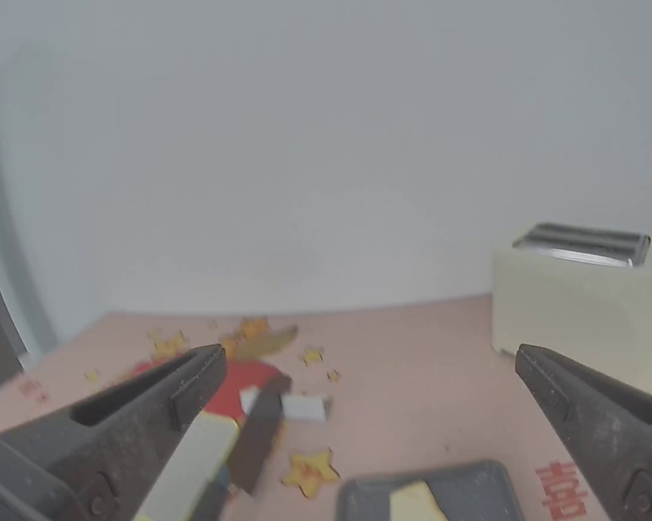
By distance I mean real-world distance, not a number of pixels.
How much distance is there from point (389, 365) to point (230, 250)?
372mm

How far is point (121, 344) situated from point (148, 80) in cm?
56.0

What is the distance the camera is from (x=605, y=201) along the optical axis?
1.342ft

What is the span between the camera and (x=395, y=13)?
38.4 cm

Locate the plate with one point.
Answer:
[505, 483]

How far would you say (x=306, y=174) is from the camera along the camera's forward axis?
52.5 cm

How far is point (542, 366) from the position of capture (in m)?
0.079

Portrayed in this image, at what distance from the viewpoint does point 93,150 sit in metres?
0.623

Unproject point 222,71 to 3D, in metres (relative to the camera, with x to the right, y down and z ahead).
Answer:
(-0.198, -0.329, 0.482)

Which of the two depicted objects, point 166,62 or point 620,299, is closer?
point 620,299

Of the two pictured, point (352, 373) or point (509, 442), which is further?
point (352, 373)

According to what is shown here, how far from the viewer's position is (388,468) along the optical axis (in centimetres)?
29.8

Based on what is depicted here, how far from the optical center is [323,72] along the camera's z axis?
450 mm

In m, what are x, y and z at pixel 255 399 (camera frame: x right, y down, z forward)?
(-0.080, 0.157, 0.345)

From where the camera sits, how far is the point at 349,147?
1.608ft

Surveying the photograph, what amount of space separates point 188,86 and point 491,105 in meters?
0.548

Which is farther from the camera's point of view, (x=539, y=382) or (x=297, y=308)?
(x=297, y=308)

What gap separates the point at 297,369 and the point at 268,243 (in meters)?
0.238
